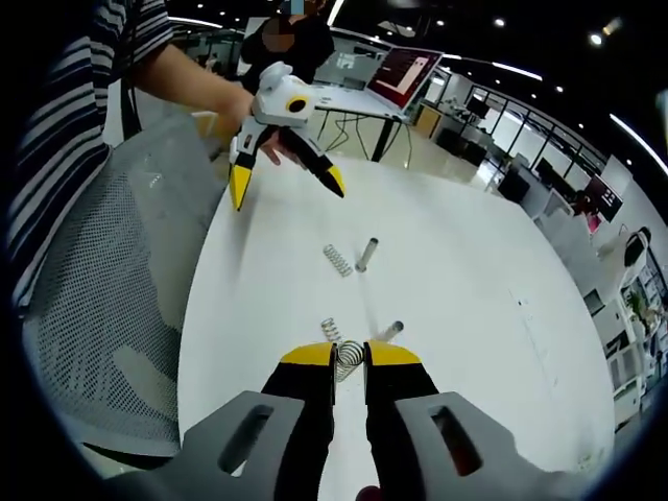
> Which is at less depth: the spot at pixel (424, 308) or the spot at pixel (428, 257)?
The spot at pixel (424, 308)
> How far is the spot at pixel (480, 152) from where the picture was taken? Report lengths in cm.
387.6 centimetres
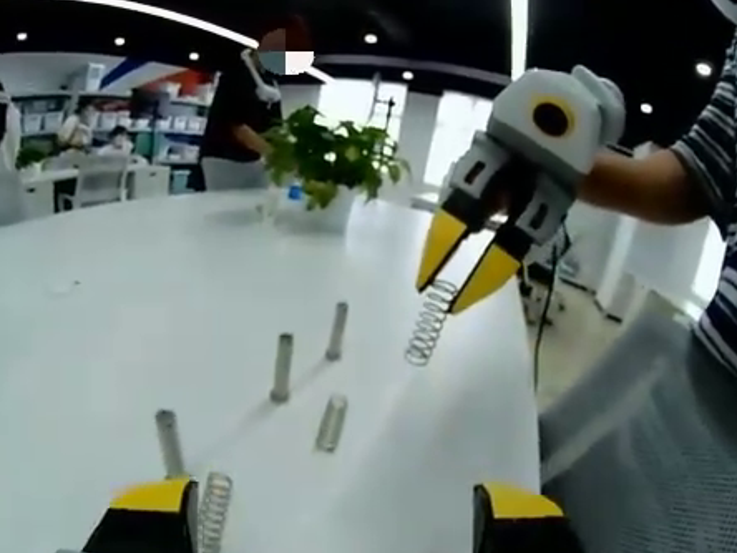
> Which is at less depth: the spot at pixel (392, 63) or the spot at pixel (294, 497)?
The spot at pixel (294, 497)
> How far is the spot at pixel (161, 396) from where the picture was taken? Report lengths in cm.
23.2 centimetres
